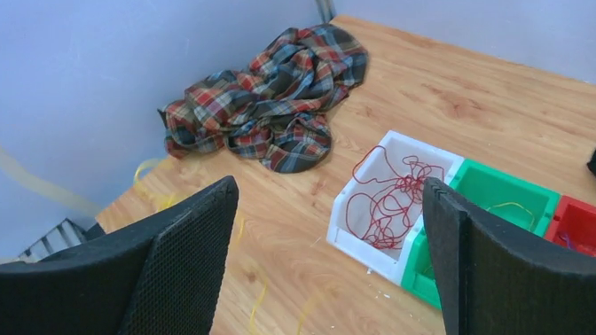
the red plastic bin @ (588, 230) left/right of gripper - Right.
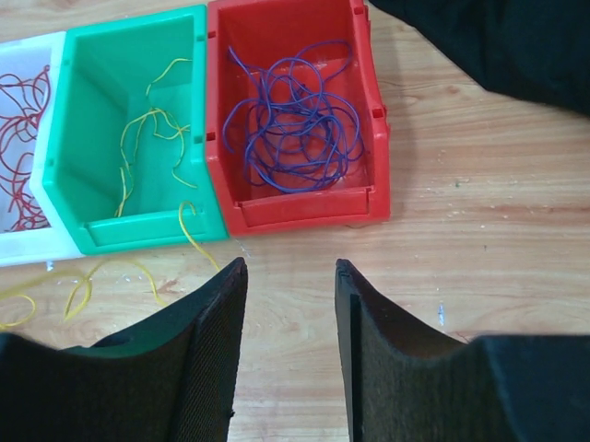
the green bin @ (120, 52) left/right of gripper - Left.
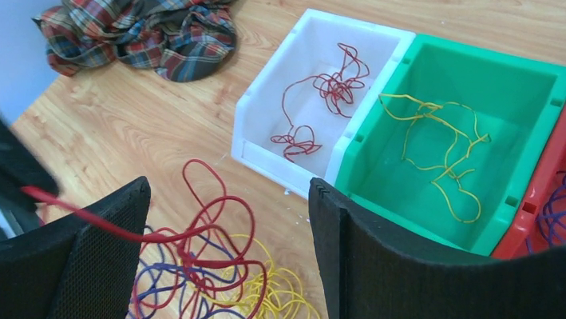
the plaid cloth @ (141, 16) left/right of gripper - Left.
